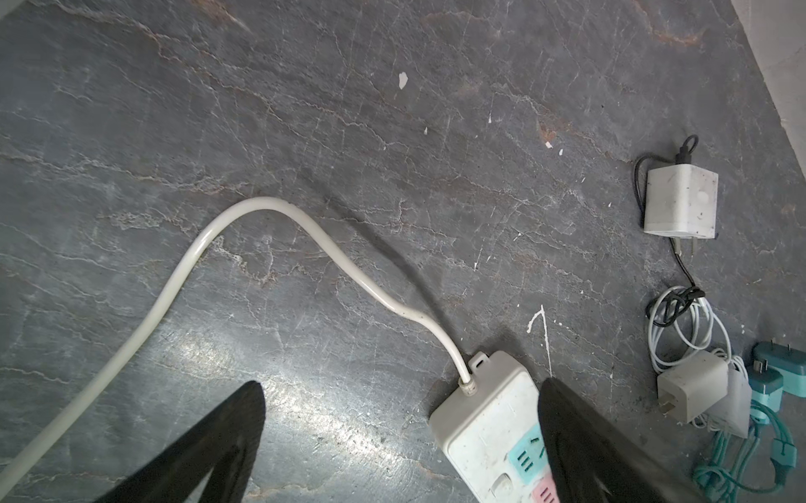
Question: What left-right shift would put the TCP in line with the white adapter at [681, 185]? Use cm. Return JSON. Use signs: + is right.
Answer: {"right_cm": 25}

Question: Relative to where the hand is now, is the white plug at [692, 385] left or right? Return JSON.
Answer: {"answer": "right"}

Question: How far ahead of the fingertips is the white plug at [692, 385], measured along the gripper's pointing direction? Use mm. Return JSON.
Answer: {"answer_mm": 122}

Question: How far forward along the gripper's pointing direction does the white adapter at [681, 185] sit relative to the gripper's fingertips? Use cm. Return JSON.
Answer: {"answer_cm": 17}

